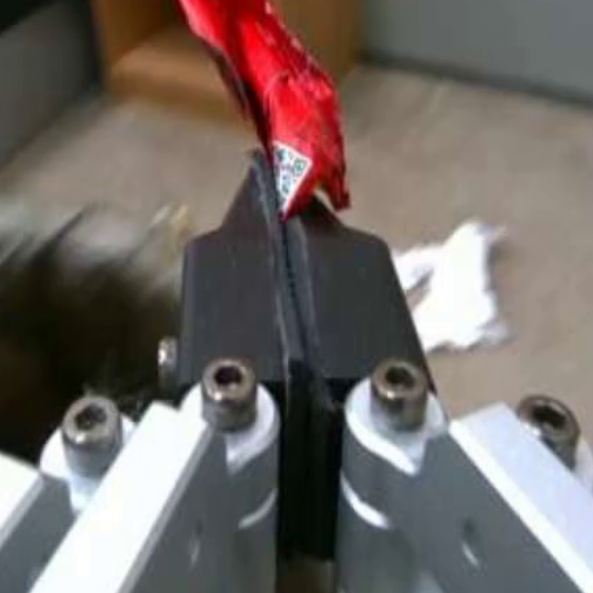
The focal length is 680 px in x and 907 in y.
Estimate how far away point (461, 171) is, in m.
1.026
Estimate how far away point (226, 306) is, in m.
0.113
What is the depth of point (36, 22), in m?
1.224
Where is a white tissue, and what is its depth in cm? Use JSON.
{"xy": [458, 319], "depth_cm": 79.0}
